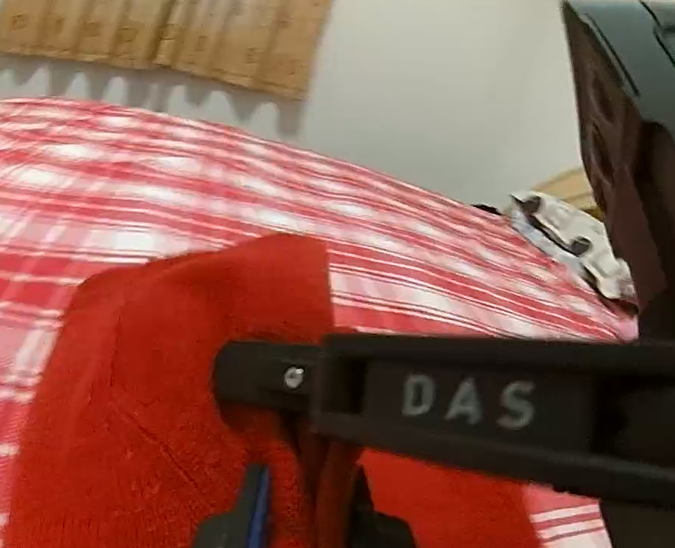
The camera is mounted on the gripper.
**Question:** distance camera the spot at pixel (73,223)
[cm] Leave out the unit.
**Answer:** 39.3

**Question:** I'd like to know which is nearer the camera: the red knitted garment at (140,437) or the spot at pixel (332,75).
**Answer:** red knitted garment at (140,437)

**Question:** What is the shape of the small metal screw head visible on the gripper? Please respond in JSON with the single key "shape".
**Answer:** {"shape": "round"}

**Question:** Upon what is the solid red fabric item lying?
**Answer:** On a red and white plaid cloth.

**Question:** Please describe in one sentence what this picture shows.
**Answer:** A black robotic gripper marked "DAS" is positioned at a red knitted item lying on a red and white plaid cloth, with a pale wall and a tan hanging or panel in the background.

